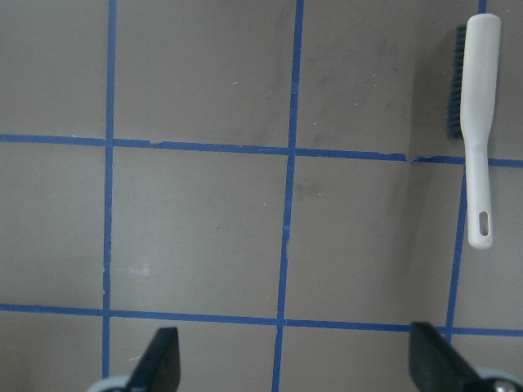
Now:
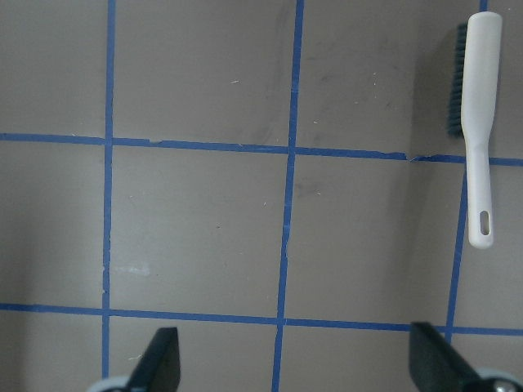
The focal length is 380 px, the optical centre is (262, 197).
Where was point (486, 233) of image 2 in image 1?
[485, 234]
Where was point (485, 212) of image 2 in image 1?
[485, 213]
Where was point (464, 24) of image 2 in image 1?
[463, 25]
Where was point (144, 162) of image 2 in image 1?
[144, 163]
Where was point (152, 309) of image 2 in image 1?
[152, 309]
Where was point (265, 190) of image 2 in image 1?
[265, 191]
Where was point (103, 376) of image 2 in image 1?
[103, 377]
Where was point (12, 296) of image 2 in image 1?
[13, 297]
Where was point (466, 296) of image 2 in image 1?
[465, 297]
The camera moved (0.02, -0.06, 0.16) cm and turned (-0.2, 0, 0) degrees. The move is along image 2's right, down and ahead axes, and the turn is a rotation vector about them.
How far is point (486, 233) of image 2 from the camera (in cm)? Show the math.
Match in image 1: (485, 234)
Lens distortion: small
With the camera's turn undone = (485, 234) rotated by (0.2, 0, 0) degrees = (485, 233)
Shift in x = 485 − 486 = -1 px, too small to triangulate
Depth by eye ≈ 43.8 cm
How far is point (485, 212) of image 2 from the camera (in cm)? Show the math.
Match in image 1: (485, 213)
Lens distortion: small
With the camera's turn undone = (485, 213) rotated by (0.2, 0, 0) degrees = (485, 212)
Shift in x = 485 − 485 = 0 px, too small to triangulate
Depth by eye ≈ 44.1 cm
